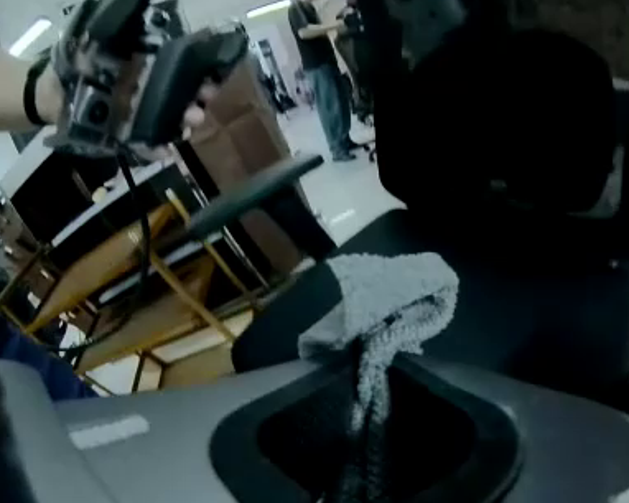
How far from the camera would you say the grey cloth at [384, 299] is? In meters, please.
0.093 meters
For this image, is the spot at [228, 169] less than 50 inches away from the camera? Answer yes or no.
yes
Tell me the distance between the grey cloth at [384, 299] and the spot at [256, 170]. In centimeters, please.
83.6 centimeters
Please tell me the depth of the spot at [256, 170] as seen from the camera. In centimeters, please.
84.2 centimeters
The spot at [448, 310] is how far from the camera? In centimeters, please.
9.5 centimeters
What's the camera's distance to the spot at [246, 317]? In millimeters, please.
1027 millimeters
